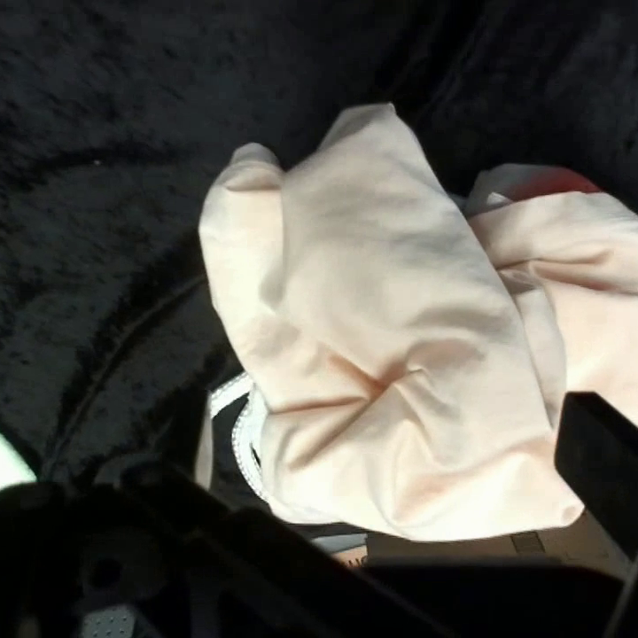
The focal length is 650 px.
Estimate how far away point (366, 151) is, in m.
0.312
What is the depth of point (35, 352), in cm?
44.7
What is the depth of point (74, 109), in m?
0.360
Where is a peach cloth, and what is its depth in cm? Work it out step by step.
Location: (421, 322)
Edge pixels: (435, 176), (489, 535)
Apparent size = √((489 − 435)² + (535 − 176)²) = 363 px
Actual size ≈ 17.9 cm
Distance = focal length × actual size ÷ apparent size = 650 × 17.9 ÷ 363 = 32.1 cm
